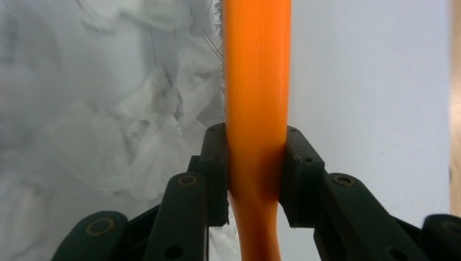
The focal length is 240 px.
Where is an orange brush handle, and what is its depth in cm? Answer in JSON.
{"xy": [257, 22], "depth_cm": 7.6}
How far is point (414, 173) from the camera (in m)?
0.25
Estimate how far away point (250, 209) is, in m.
0.09
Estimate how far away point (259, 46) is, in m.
0.08
